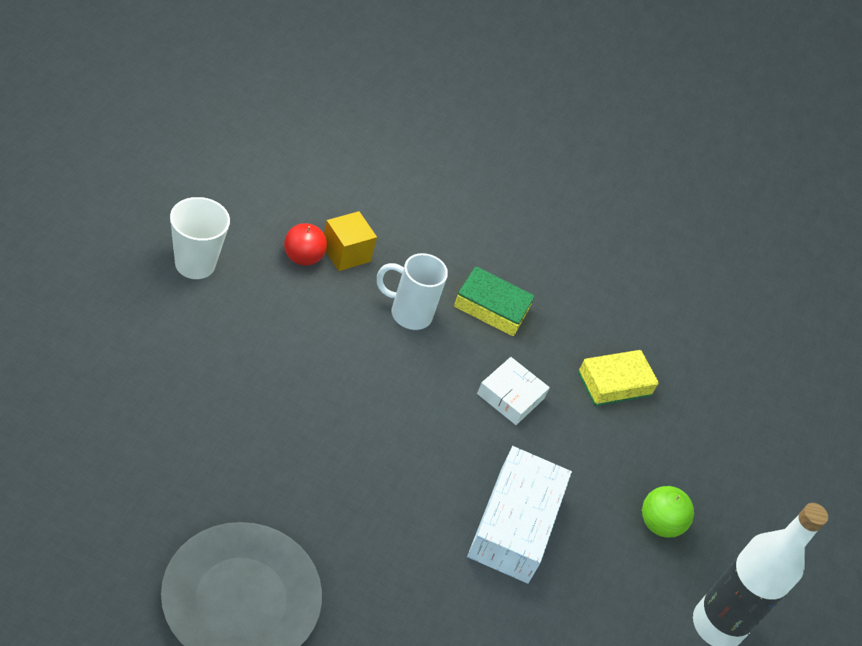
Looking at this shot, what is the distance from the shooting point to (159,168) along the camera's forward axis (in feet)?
6.659

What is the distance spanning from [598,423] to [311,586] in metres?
0.540

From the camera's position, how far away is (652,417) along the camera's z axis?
1.923m

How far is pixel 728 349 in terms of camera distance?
205.1 centimetres

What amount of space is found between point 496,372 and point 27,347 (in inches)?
26.89

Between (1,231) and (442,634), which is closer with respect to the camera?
(442,634)

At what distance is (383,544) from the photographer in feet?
5.509

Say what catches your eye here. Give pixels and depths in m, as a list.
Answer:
- plate (241,588): 1.589 m
- cup (197,225): 1.900 m

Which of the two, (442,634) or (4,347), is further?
(4,347)

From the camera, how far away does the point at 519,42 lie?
245.7 cm

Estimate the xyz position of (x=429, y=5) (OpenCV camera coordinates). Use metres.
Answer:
(-0.004, -0.635, 2.470)

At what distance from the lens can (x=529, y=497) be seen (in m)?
1.704

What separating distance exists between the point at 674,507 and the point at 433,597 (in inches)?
14.53

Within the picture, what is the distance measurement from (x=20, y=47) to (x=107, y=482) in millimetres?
892

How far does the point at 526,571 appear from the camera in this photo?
1669mm

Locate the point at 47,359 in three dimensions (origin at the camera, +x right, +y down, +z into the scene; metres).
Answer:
(-0.542, 0.051, 1.750)

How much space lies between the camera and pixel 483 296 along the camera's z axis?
77.06 inches
